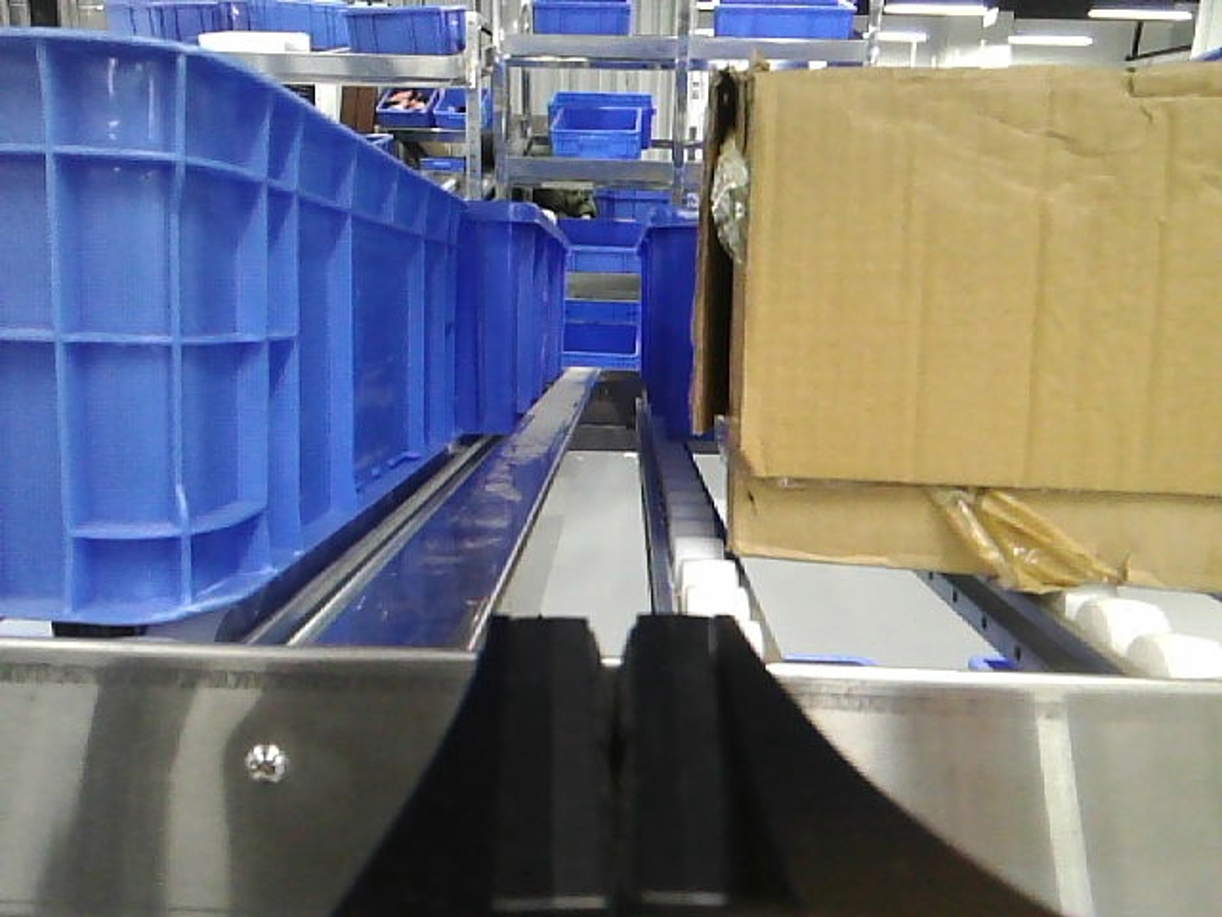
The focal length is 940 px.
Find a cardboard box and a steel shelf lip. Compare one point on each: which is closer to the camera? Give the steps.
Cardboard box: pixel (955, 287), depth ≈ 35.8 cm
Steel shelf lip: pixel (193, 767), depth ≈ 22.4 cm
Depths: 22.4 < 35.8
Answer: steel shelf lip
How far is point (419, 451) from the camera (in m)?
0.557
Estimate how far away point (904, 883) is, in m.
0.068
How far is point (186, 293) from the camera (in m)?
0.271
